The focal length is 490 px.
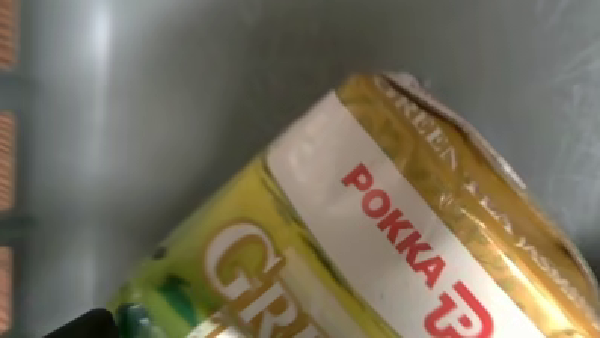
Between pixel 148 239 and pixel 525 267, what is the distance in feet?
0.35

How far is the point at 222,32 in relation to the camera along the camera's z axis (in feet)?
0.40

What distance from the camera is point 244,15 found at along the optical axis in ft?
0.39

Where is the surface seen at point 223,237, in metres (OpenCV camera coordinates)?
(-0.013, 0.012, 0.084)

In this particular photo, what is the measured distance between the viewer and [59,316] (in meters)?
0.16

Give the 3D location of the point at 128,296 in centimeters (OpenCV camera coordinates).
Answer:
(-3.2, 2.4, 9.6)

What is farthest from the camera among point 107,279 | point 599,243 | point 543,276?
point 107,279

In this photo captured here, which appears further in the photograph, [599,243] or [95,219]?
[95,219]

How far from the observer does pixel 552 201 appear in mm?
98

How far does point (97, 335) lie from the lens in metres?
0.09

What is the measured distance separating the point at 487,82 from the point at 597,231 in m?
0.04

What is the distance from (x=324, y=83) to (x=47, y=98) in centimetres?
7.8

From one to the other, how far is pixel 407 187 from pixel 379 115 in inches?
0.45

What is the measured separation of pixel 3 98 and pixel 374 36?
0.10m

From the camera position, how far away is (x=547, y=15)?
9.3cm

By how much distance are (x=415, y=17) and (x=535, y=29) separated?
2.5cm

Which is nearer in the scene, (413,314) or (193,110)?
(413,314)

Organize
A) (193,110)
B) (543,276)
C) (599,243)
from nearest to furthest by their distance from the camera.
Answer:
(543,276)
(599,243)
(193,110)

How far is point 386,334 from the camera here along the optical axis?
0.247ft

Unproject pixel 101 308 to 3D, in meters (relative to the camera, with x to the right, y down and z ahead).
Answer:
(-0.037, 0.026, 0.094)

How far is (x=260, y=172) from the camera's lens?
0.08 m

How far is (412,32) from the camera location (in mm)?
104

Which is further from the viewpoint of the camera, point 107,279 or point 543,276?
point 107,279
